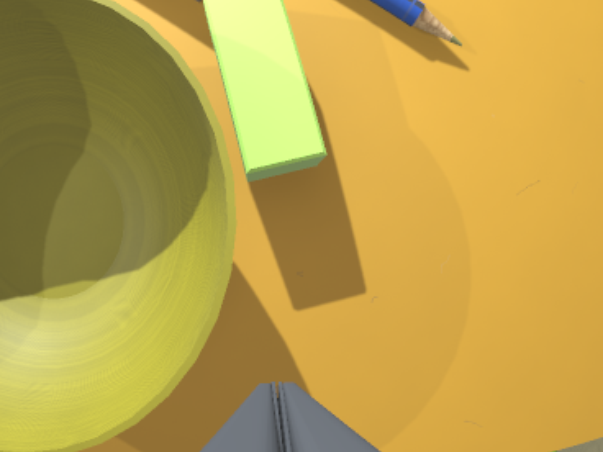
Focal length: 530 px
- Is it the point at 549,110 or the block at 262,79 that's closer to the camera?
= block at 262,79
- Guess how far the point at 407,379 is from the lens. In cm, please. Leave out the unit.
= 26.2
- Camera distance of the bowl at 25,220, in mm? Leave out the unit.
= 241
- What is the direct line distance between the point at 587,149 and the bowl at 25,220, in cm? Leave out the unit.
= 31.1
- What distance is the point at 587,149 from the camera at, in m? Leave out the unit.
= 0.276
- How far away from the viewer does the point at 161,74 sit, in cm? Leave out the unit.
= 20.0
